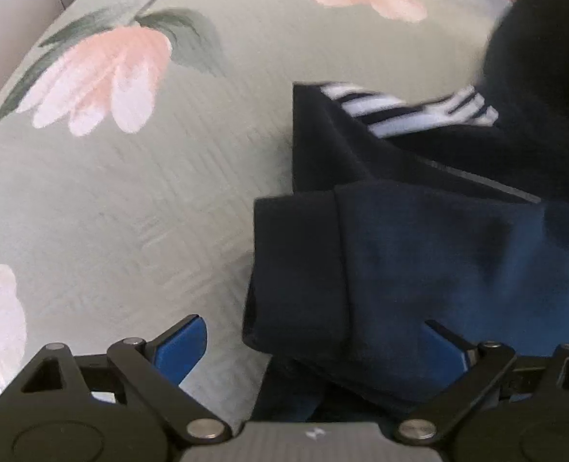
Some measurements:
* **pixel (278, 377) vs the floral bedspread seen at (146, 162) nearer:** pixel (278, 377)
* **pixel (121, 234) vs pixel (291, 292) nearer:** pixel (291, 292)
* **pixel (199, 262) vs pixel (254, 139) nearer:** pixel (199, 262)
